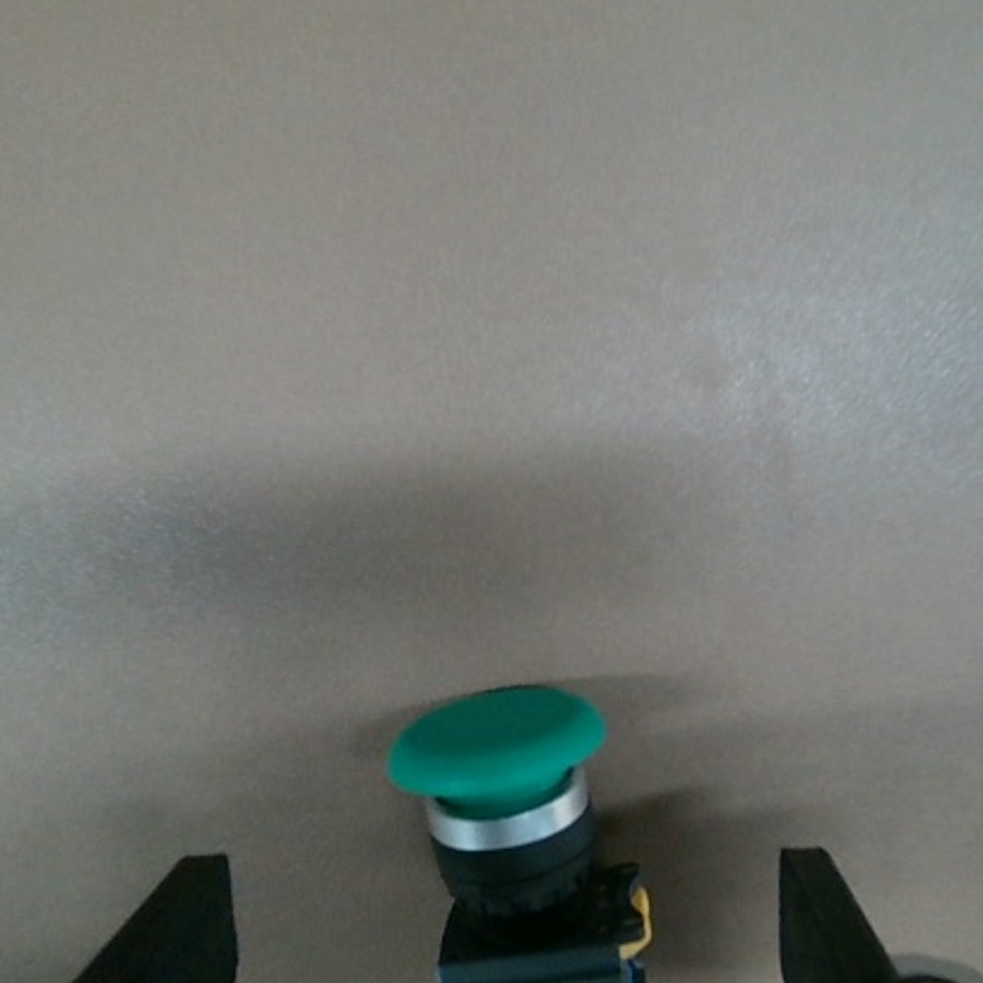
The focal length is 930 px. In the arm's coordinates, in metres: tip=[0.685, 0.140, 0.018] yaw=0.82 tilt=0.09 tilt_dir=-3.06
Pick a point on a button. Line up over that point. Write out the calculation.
Button: pixel (496, 758)
Going straight down, the gripper lands at: (507, 868)
Gap right in the picture ≈ -0.002 m
Gap up in the picture ≈ 0.020 m
Picture right, in the arm's axes = (cos(yaw), sin(yaw)) = (cos(0.82), sin(0.82)) = (0.682, 0.731)
Picture up, in the arm's axes = (-sin(yaw), cos(yaw)) = (-0.731, 0.682)
Move = gap right × picture right + gap up × picture up = -0.002 × (0.682, 0.731) + 0.020 × (-0.731, 0.682) = (-0.016, 0.012) m
Goal = tip + move = (0.685, 0.140) + (-0.016, 0.012) = (0.669, 0.152) m
Distance to move = √((-0.016)² + 0.012²) = 0.02000 m
Already lined up (within 0.02 m)? 0.02000 ≥ 0.02, so no
